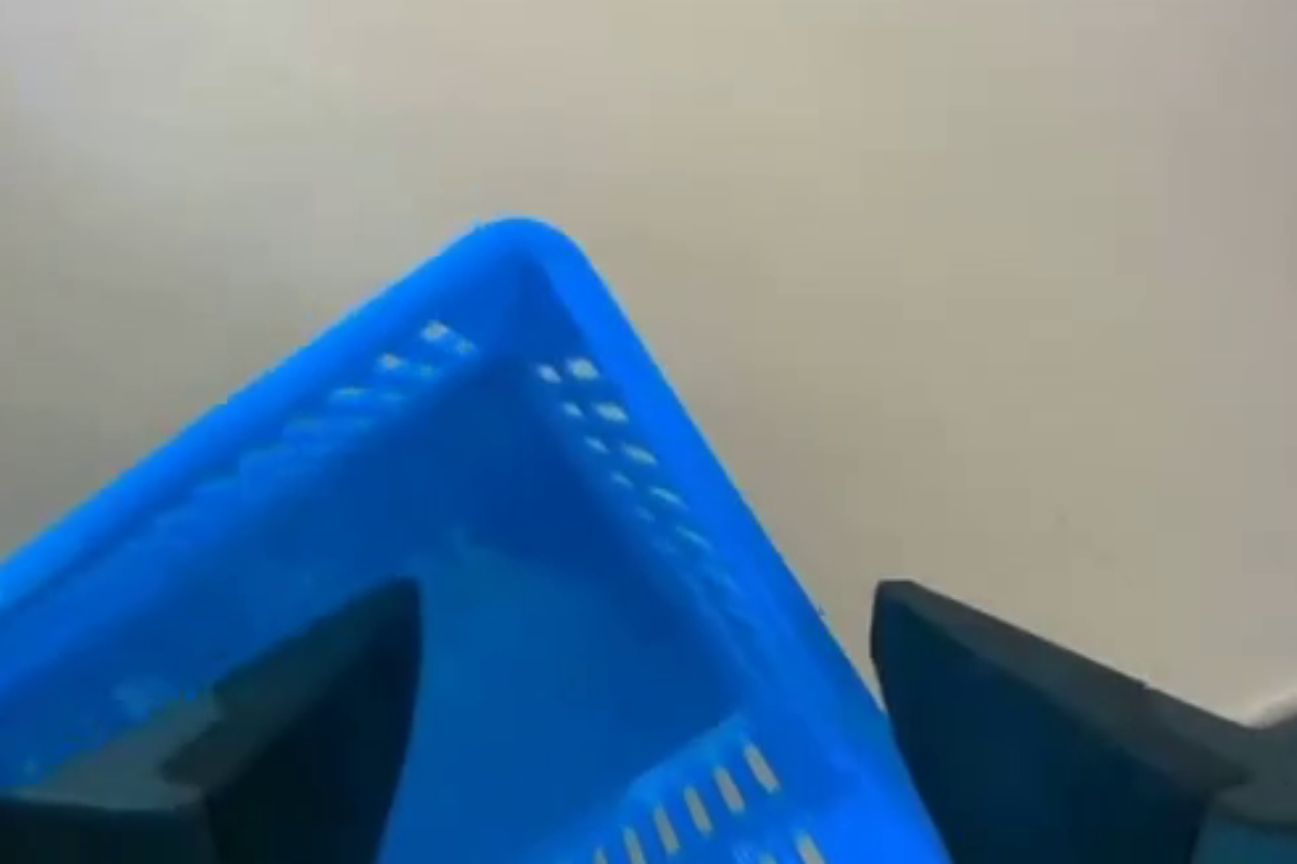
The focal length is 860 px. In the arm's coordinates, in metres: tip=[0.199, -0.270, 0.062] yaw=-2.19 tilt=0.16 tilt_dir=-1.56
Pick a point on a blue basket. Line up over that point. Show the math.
Blue basket: at (463, 590)
Spot straight below the gripper: (594, 505)
Gap right in the picture ≈ -0.025 m
Gap up in the picture ≈ -0.015 m
Picture right, in the arm's axes = (cos(yaw), sin(yaw)) = (cos(-2.19), sin(-2.19)) = (-0.580, -0.814)
Picture up, in the arm's axes = (-sin(yaw), cos(yaw)) = (0.814, -0.580)
Move = gap right × picture right + gap up × picture up = -0.025 × (-0.580, -0.814) + (-0.015) × (0.814, -0.580) = (0.002, 0.029) m
Target = tip + move = (0.199, -0.270) + (0.002, 0.029) = (0.201, -0.241) m
Distance to move = √(0.002² + 0.029²) = 0.029 m
Lined up to begin with (within 0.02 m)? 0.029 ≥ 0.02, so no
